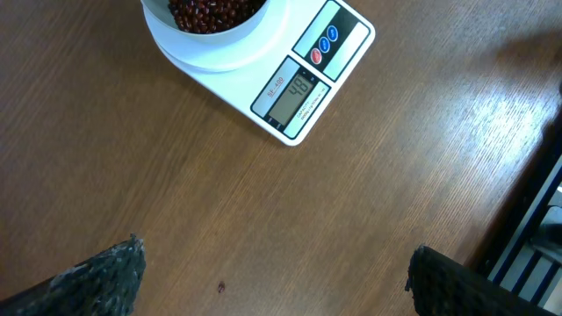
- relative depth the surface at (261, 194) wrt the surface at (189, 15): 4cm
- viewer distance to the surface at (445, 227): 30cm
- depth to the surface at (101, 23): 32cm
